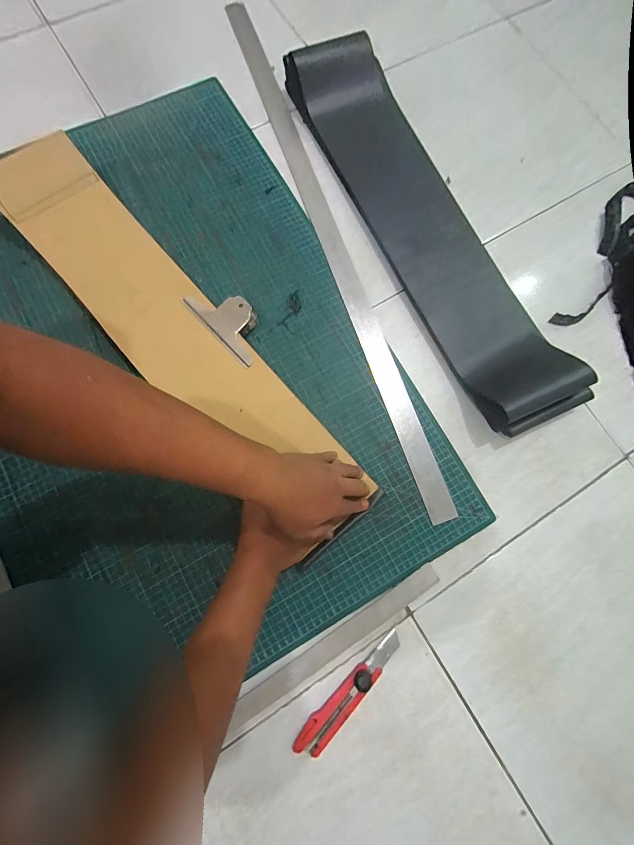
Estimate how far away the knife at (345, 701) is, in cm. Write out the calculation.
Opposite edges: (394, 628), (297, 754)
Real size across the line of sight ≈ 19.7 cm
Apparent size = sqrt((394 - 297)^2 + (754 - 628)^2) = 159 px
Focal length ≈ 320 px
Distance from the camera = focal length * real size / apparent size = 320 * 19.7 / 159 = 39.6 cm
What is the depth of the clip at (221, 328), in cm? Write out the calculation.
Opposite edges: (183, 298), (250, 366)
Real size across the line of sight ≈ 14.4 cm
Apparent size = sqrt((250 - 183)^2 + (366 - 298)^2) = 95 px
Distance from the camera = focal length * real size / apparent size = 320 * 14.4 / 95 = 48.5 cm
